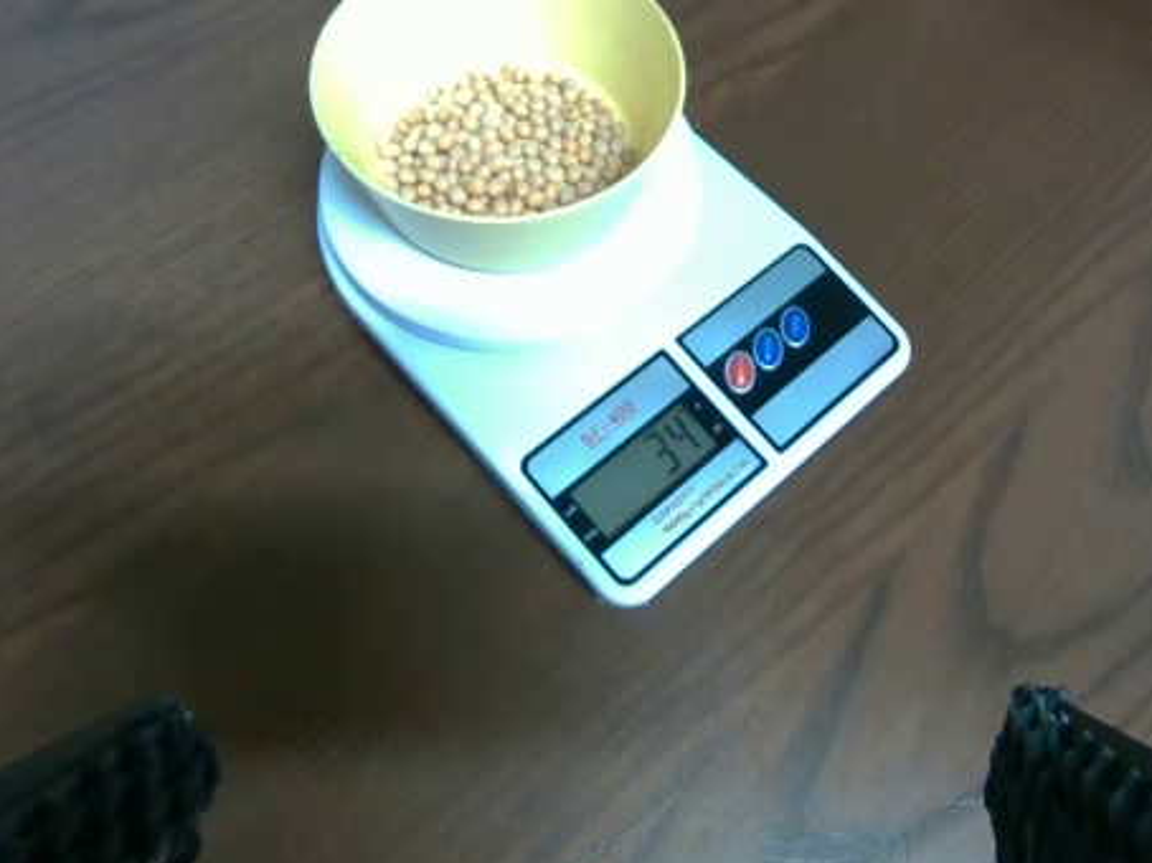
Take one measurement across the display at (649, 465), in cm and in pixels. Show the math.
Real size ≈ 5.0 cm
Endpoints: (590, 515), (699, 424)
Apparent size = √((699 - 590)² + (515 - 424)²) = 142 px
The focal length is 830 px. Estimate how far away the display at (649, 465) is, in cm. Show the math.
Distance from the camera = focal length × real size / apparent size = 830 × 5.0 / 142 = 29.2 cm
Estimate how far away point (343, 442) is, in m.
0.297
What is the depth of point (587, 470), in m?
0.276
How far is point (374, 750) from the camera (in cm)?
25.7
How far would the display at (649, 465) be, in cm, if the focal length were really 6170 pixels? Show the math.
Distance from the camera = focal length × real size / apparent size = 6170 × 5.0 / 142 = 217.3 cm
